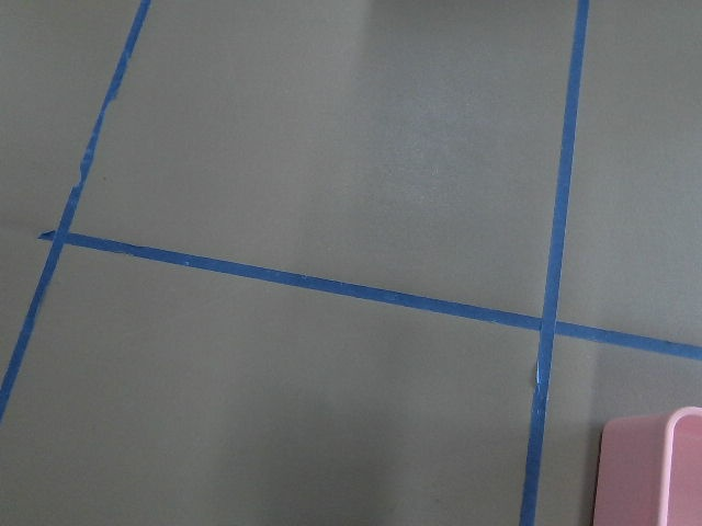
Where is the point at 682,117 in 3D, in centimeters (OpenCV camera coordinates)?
(27.2, -11.9, 41.7)

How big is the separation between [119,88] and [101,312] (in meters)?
0.202

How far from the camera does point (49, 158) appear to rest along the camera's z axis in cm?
43.8

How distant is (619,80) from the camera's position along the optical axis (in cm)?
42.8

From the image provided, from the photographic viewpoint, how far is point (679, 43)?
434mm

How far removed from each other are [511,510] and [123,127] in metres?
0.434

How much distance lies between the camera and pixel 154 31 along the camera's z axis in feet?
1.526

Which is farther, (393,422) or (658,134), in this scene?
(658,134)

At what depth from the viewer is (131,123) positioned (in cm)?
44.2

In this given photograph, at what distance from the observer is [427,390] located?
1.227ft

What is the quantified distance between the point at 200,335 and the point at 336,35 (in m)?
0.286

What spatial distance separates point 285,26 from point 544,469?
16.59 inches

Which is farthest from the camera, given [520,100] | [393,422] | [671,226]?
[520,100]

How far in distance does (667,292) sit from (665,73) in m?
0.189

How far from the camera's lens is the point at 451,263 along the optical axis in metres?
0.397

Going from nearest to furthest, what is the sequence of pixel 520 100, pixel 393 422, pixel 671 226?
pixel 393 422 → pixel 671 226 → pixel 520 100

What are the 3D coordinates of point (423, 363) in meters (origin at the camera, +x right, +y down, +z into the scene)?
(0.053, 0.076, 0.379)

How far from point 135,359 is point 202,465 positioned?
0.312 ft

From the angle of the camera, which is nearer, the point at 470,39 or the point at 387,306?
the point at 387,306

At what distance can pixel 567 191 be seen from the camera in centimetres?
40.6

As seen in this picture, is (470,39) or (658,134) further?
(470,39)

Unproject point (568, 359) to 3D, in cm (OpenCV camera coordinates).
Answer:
(15.9, 7.3, 37.4)

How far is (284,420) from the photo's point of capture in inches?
14.64
